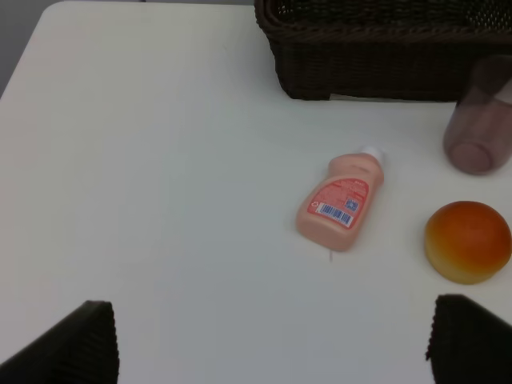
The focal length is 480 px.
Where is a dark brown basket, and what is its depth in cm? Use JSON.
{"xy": [384, 56], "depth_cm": 48.2}
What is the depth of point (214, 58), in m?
0.585
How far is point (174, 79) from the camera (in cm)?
56.0
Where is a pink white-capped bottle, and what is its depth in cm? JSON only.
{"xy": [339, 200], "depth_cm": 42.5}
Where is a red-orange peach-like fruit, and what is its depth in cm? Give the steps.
Position in the image: (468, 241)
Edge pixels: (468, 202), (468, 284)
Size in pixels = 284 - 202 = 82 px
Real size: about 7.0 cm
Depth = focal length * real size / size in pixels = 480 * 7.0 / 82 = 41.0 cm
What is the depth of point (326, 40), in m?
0.458
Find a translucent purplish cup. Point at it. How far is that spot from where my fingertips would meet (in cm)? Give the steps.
Where the fingertips would meet: pixel (273, 312), depth: about 12.4 cm
Translucent purplish cup: pixel (482, 120), depth: about 43.9 cm
Ahead = object depth - fingertip depth = 43.9 - 12.4 = 31.5 cm
Right of the fingertips: about 19.5 cm
Down from the fingertips: about -9.6 cm
Distance = sqrt(ahead^2 + right^2 + down^2) = sqrt(31.5^2 + 19.5^2 + (-9.6)^2) = 38.3 cm
